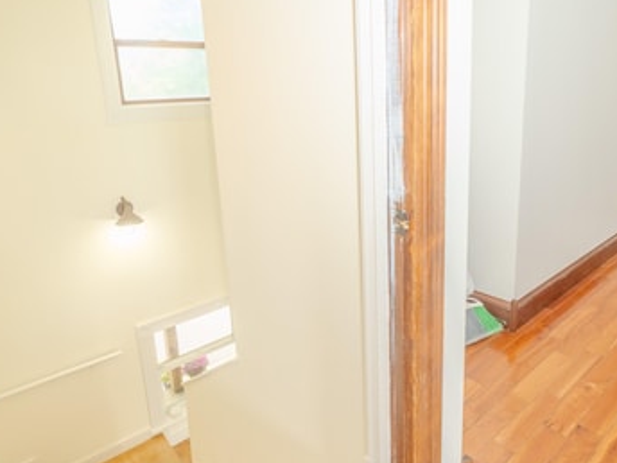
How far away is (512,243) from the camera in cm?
211

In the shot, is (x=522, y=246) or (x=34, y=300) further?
(x=34, y=300)

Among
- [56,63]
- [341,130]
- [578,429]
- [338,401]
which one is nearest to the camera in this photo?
[341,130]

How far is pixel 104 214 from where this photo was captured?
3230 mm

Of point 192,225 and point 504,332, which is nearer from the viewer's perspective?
point 504,332

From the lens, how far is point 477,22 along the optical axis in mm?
1926

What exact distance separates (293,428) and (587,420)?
1.06m

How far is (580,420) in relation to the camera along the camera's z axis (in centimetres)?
163

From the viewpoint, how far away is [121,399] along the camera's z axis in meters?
3.62

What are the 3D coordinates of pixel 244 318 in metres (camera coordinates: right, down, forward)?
(-0.23, 0.31, 1.64)

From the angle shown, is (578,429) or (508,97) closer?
(578,429)

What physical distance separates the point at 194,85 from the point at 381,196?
2995 millimetres

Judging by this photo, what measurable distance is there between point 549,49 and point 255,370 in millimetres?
1918

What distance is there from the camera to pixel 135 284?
11.5 feet

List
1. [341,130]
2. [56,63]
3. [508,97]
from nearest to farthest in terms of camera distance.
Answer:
[341,130] < [508,97] < [56,63]

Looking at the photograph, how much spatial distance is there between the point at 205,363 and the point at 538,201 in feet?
10.7

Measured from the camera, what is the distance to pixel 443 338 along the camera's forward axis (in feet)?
3.55

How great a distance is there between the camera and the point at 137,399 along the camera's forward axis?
3.71 m

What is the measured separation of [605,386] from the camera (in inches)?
70.4

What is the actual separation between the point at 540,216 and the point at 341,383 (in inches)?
60.4

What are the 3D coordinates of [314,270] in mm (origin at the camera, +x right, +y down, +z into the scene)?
(19, 102, 1232)

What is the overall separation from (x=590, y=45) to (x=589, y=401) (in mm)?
1775

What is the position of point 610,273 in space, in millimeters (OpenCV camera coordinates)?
(1879, 252, 2714)
